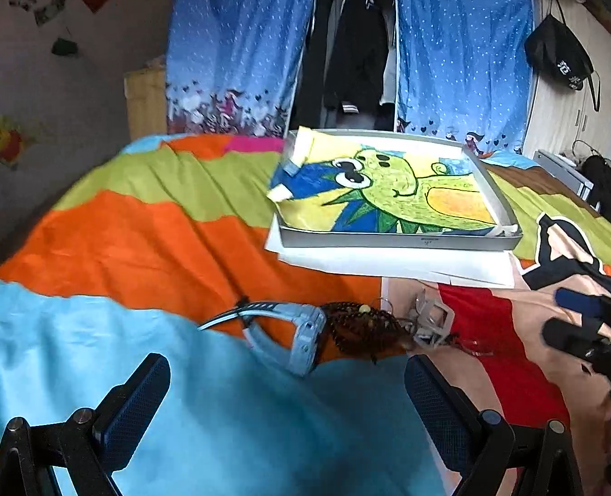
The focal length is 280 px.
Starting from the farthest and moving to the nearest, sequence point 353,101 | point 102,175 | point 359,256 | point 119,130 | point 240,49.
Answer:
point 119,130
point 353,101
point 240,49
point 102,175
point 359,256

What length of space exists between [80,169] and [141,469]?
2306 mm

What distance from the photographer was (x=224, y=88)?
1029mm

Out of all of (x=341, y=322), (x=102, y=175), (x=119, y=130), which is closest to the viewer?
(x=341, y=322)

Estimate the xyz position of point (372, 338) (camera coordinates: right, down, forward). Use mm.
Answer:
(61, 79, 234)

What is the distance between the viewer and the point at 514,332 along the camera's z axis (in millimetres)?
281

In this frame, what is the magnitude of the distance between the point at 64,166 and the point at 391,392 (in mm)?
2291

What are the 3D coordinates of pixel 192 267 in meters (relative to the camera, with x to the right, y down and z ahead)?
(-0.126, 0.020, 0.293)

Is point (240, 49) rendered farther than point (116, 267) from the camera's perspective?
Yes

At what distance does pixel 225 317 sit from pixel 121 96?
2569 mm

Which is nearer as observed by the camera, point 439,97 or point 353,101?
point 439,97

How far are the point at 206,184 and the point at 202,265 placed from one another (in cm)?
18.5

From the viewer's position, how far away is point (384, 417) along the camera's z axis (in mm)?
184

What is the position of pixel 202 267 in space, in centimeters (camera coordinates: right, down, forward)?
(-11.3, 2.0, 29.3)

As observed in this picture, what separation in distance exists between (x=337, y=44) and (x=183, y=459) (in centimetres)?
124.6

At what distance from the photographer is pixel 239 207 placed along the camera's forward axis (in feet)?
1.31

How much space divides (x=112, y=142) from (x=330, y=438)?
2581 mm

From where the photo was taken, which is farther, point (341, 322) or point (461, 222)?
point (461, 222)

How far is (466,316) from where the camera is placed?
11.92 inches

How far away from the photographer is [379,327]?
24.6cm

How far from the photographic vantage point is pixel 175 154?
1.586 feet

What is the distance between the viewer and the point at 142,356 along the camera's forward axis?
18.4cm

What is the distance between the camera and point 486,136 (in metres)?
0.95
